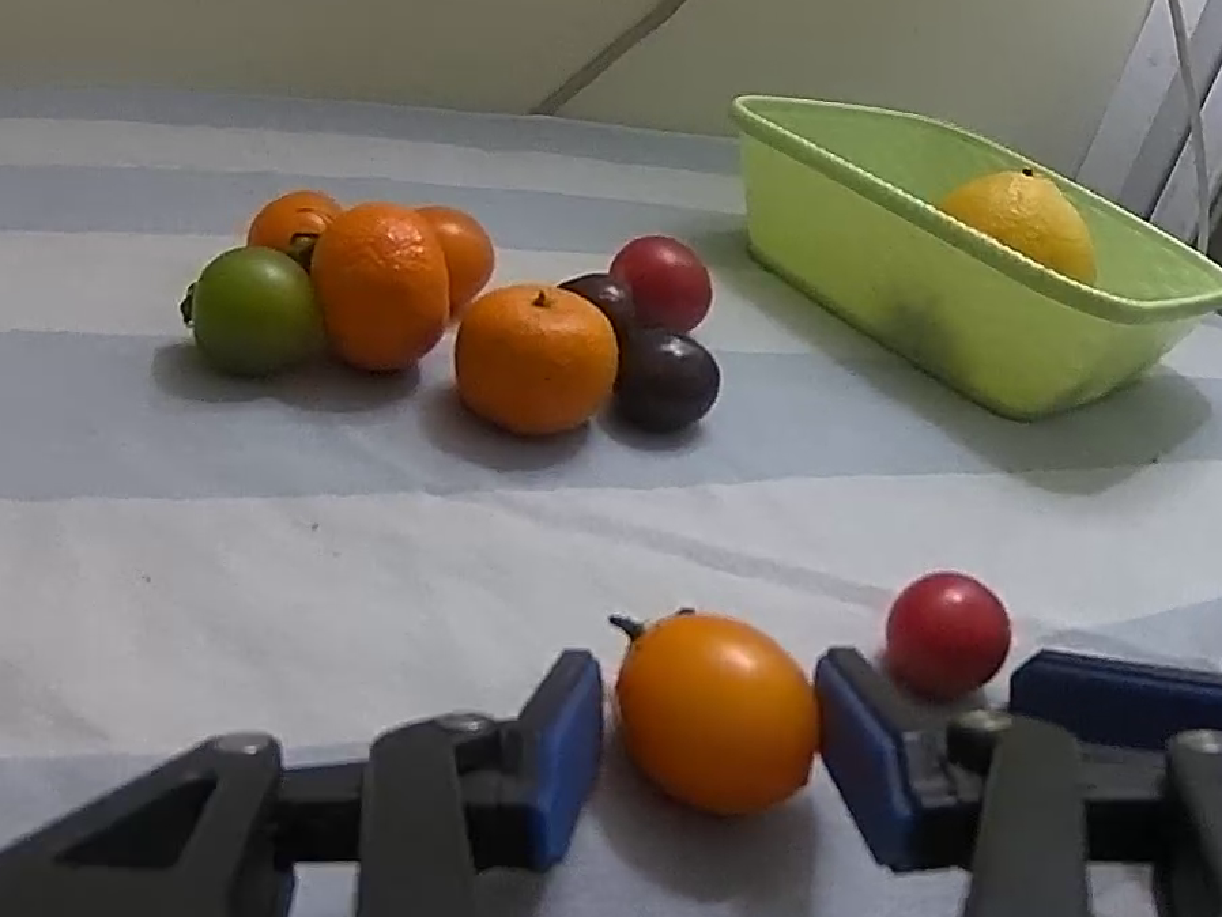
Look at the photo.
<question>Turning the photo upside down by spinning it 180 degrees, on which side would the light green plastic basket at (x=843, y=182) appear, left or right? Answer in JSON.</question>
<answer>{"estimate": "left"}</answer>
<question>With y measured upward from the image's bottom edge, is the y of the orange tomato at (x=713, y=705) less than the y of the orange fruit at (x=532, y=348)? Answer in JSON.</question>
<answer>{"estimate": "yes"}</answer>
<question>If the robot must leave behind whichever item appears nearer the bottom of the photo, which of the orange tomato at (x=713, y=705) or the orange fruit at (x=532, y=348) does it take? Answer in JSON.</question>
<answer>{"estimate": "the orange fruit"}</answer>
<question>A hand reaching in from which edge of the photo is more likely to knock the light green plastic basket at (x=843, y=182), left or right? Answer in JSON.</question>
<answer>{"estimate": "right"}</answer>
